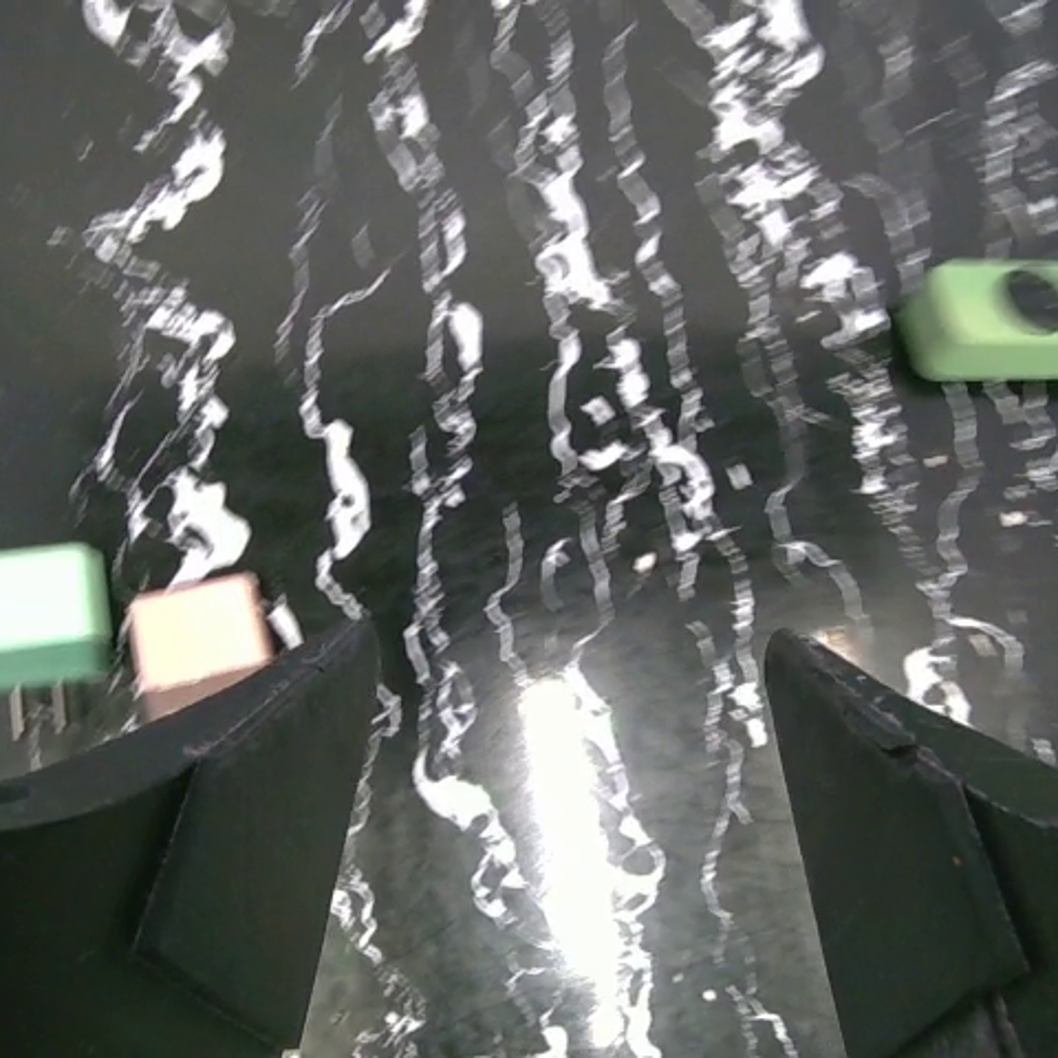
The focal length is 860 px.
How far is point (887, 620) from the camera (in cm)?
39.0
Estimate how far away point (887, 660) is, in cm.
38.7
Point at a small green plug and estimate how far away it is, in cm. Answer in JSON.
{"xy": [29, 618], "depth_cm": 28.2}
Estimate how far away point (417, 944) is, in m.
0.320
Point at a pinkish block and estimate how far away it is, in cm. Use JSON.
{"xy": [199, 633], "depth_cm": 29.4}
